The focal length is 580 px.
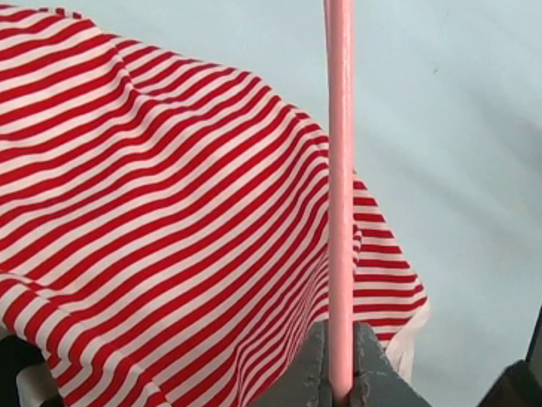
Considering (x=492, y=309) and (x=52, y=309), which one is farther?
(x=492, y=309)

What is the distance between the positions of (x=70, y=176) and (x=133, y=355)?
3.73 inches

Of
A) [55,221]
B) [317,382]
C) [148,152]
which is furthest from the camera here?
[148,152]

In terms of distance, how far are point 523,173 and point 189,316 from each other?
0.319 meters

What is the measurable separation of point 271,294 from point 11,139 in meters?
0.146

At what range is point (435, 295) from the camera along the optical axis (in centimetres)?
40.5

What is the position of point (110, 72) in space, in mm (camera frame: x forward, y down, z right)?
(335, -69, -85)

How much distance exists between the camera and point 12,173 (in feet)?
0.960

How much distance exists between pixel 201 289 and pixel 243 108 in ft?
0.387

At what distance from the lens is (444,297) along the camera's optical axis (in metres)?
0.407

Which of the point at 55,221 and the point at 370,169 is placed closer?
the point at 55,221

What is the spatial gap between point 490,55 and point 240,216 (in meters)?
0.302

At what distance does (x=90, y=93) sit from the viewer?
325mm

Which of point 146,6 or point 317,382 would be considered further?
point 146,6

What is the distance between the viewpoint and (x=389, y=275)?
369 millimetres

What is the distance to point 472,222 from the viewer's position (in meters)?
0.437

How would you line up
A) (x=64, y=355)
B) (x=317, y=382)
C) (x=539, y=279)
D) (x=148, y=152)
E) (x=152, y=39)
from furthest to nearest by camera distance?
(x=539, y=279) → (x=152, y=39) → (x=148, y=152) → (x=64, y=355) → (x=317, y=382)

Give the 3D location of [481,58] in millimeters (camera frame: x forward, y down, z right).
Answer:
(496, -124, 181)

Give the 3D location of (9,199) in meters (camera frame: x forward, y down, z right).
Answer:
(0.288, -0.001, -0.120)

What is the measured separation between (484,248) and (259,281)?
0.682 ft

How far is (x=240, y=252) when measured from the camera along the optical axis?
1.045 feet

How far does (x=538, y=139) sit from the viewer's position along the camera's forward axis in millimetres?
489

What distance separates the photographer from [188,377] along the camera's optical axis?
0.910ft
